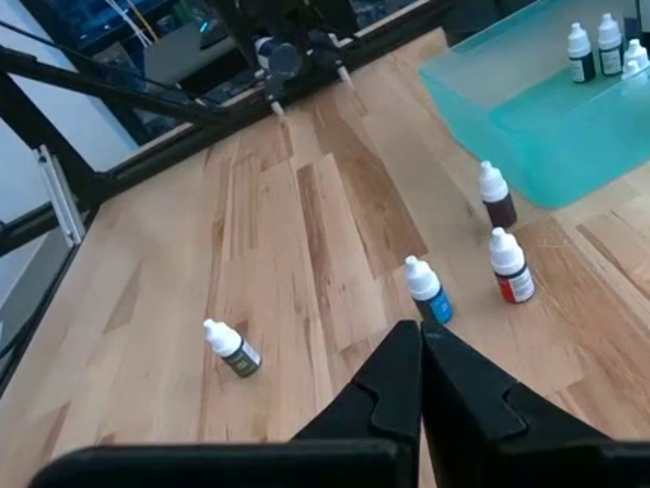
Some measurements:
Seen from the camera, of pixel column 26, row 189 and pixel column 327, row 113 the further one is pixel column 26, row 189.
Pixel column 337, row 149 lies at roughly 21.1 in from the camera.
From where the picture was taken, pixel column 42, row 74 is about 26.1 in away.
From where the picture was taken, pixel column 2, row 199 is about 109.4 in away.
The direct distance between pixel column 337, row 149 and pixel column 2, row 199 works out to 111.4 in.
